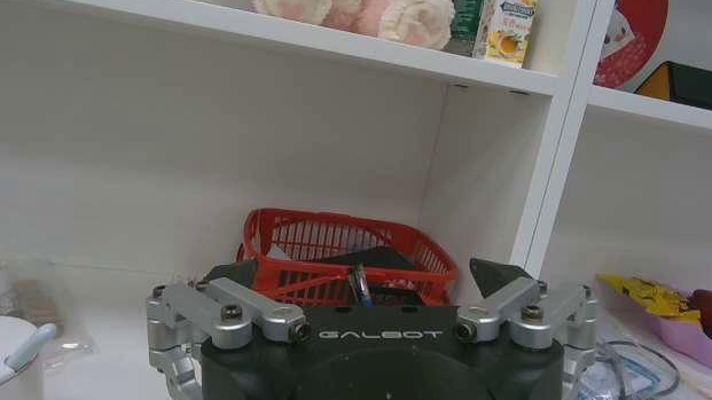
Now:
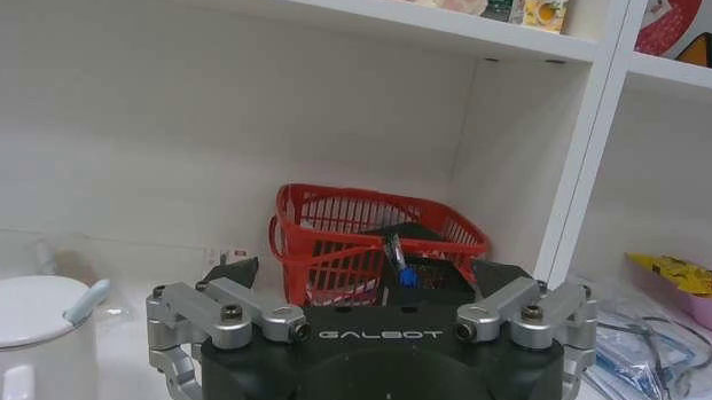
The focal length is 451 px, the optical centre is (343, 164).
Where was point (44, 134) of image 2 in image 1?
[6, 159]
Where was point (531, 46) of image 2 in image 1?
[492, 80]
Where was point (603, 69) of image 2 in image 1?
[563, 102]
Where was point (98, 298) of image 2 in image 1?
[44, 341]
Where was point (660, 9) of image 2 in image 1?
[624, 38]
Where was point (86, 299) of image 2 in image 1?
[30, 344]
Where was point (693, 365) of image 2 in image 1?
[657, 391]
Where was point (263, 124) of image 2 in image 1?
[233, 148]
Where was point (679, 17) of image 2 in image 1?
[642, 46]
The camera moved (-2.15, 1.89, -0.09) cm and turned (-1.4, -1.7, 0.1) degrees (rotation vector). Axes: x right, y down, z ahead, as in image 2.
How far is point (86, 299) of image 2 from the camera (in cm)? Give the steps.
In image 1: (30, 344)
Lens distortion: small
Without the rotation = (30, 344) rotated by (1.4, 1.7, -0.1) degrees = (52, 328)
Parallax in x = 52 − 86 = -34 px
Pixels from centre = 52 − 343 = -291 px
Depth = (focal length × move right − pixels from centre × move ahead) / parallax = (451 × (-2.15) − (-291) × (-0.09)) / (-34) = (-969.65 − 26.19) / (-34) = -995.84 / (-34) = 29.3 cm
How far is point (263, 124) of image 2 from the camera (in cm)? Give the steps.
In image 1: (233, 148)
Lens distortion: small
Without the rotation = (233, 148) rotated by (1.4, 1.7, -0.1) degrees = (247, 137)
Parallax in x = 247 − 263 = -16 px
Pixels from centre = 247 − 343 = -96 px
Depth = (focal length × move right − pixels from centre × move ahead) / parallax = (451 × (-2.15) − (-96) × (-0.09)) / (-16) = (-969.65 − 8.64) / (-16) = -978.29 / (-16) = 61.1 cm
